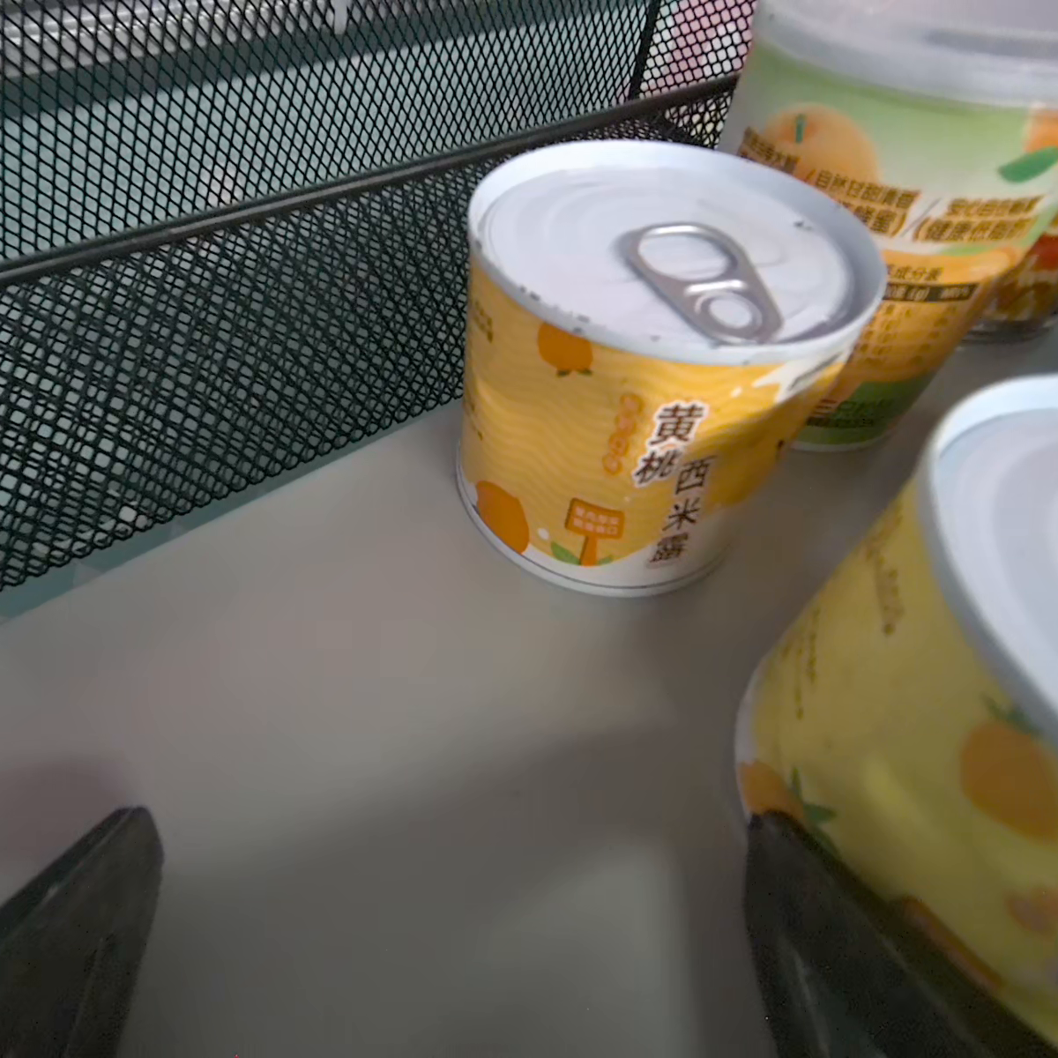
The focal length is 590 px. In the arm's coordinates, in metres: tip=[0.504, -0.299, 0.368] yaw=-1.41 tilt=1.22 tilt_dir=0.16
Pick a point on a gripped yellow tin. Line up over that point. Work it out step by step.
Gripped yellow tin: at (680, 284)
Spot straight below the gripper: (442, 864)
Error right in the picture ≈ 0.040 m
Error up in the picture ≈ 0.066 m
Picture right, in the arm's axes = (cos(yaw), sin(yaw)) = (cos(-1.41), sin(-1.41)) = (0.160, -0.987)
Picture up, in the arm's axes = (-sin(yaw), cos(yaw)) = (0.987, 0.160)
Move = error right × picture right + error up × picture up = 0.040 × (0.160, -0.987) + 0.066 × (0.987, 0.160) = (0.072, -0.029) m
New position = tip + move = (0.504, -0.299) + (0.072, -0.029) = (0.576, -0.328) m
Length of the move = √(0.072² + (-0.029)²) = 0.078 m
Lined up to begin with (within 0.02 m)? 0.078 ≥ 0.02, so no
